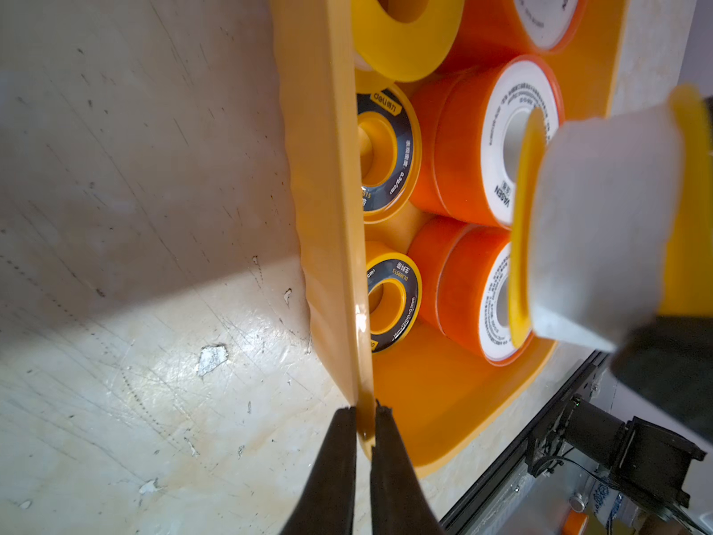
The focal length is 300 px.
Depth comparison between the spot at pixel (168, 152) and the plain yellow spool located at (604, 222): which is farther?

spot at pixel (168, 152)

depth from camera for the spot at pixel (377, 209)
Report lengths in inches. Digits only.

5.3

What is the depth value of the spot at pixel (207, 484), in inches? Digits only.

5.6

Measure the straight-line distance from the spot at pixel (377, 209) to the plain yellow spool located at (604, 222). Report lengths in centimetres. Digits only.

9.1

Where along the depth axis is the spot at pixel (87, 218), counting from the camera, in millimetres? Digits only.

94

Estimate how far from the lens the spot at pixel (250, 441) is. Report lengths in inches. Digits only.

5.9

